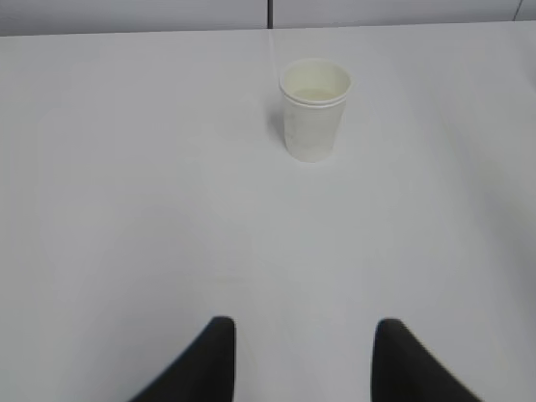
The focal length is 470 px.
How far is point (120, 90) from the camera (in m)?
0.556
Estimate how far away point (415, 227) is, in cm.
44.3
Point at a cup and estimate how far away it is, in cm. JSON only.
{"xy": [315, 86], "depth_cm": 49.1}
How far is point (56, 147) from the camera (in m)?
0.486
